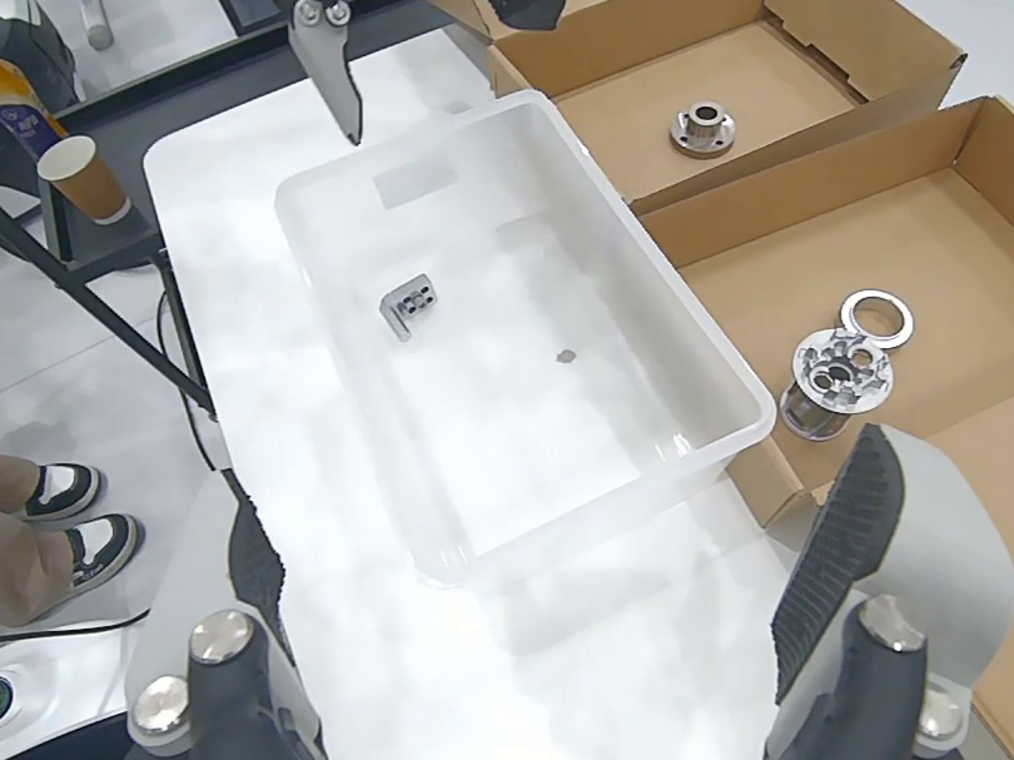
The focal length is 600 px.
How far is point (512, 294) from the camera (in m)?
0.45
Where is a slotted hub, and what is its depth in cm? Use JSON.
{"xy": [836, 378], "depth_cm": 35.8}
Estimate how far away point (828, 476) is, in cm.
38.7
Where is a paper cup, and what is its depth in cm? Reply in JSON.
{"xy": [88, 173], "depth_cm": 90.6}
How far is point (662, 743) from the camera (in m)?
0.32
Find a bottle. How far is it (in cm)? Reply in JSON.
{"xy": [15, 100], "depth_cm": 84.4}
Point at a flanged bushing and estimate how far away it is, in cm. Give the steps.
Pixel: (704, 127)
Edge pixels: (670, 131), (735, 131)
Span in pixels = 735 − 670 = 65 px
Real span ≈ 5.8 cm
Distance from the camera = focal length × real span / span in pixels = 600 × 5.8 / 65 = 53.5 cm
